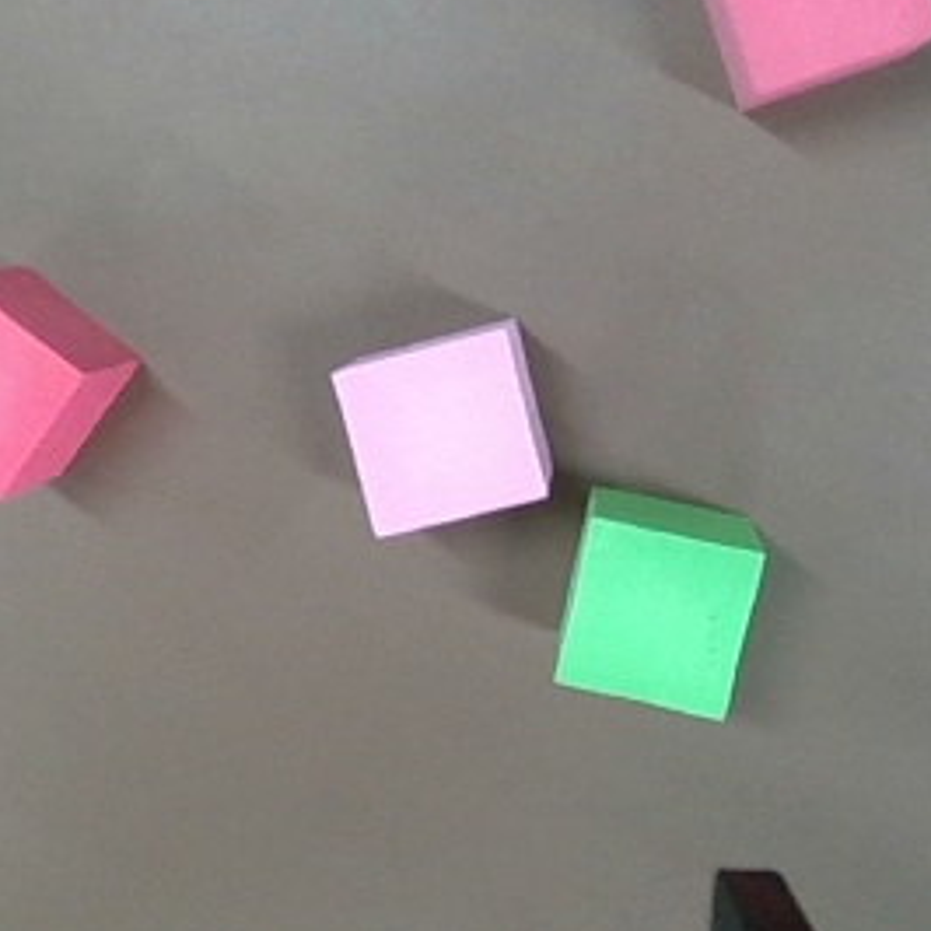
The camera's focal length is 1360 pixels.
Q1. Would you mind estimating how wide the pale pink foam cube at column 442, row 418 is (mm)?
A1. Roughly 65 mm.

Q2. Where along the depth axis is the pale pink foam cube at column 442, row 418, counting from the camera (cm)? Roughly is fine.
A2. Roughly 47 cm.

